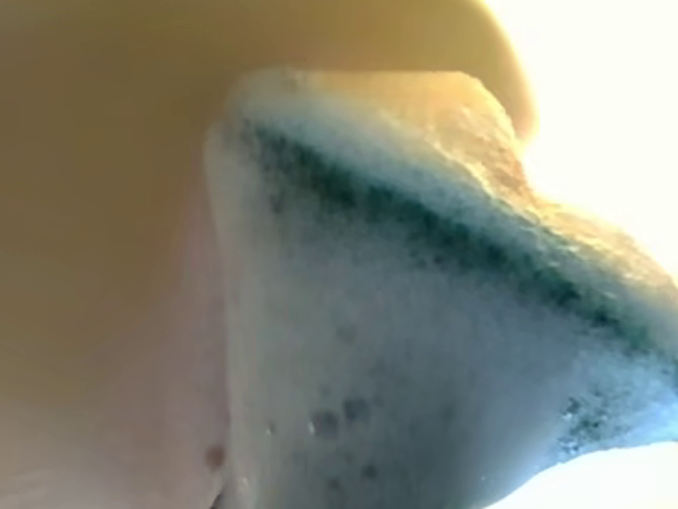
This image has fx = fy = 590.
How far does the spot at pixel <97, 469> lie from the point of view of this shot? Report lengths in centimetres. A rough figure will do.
10 cm.

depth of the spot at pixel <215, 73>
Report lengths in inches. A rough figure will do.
3 in.

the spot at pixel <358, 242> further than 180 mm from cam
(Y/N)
N.

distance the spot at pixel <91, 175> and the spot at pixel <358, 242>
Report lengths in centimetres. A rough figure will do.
4 cm.

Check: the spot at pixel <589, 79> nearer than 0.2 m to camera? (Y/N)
Y.

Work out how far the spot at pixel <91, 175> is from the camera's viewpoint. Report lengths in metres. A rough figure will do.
0.08 m.

